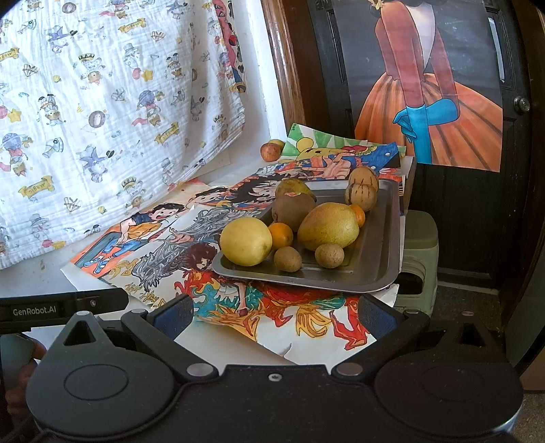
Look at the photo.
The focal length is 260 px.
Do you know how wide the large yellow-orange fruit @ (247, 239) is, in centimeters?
~5.5 cm
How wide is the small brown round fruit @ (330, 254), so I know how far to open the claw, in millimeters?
~30 mm
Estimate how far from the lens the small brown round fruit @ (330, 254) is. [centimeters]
~24.9 cm
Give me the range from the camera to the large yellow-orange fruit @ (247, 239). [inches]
~10.6 in
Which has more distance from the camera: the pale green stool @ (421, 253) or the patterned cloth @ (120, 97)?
the pale green stool
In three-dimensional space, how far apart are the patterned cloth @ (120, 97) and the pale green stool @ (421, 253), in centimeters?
~90.5 cm
